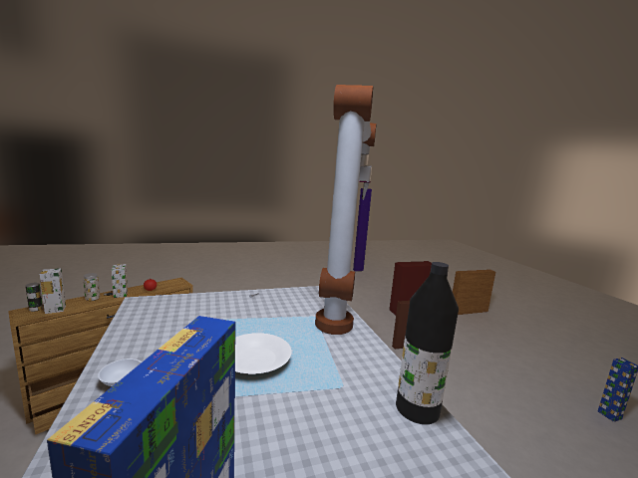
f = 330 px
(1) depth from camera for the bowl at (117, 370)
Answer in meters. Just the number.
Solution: 0.716
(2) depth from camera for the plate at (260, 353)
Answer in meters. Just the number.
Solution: 0.823
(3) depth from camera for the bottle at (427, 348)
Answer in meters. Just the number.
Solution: 0.601
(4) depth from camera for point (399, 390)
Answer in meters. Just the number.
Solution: 0.663
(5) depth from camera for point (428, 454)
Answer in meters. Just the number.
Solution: 0.569
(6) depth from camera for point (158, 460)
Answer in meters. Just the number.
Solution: 0.292
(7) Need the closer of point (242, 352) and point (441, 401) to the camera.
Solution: point (441, 401)
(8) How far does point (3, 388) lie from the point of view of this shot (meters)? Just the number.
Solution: 1.819
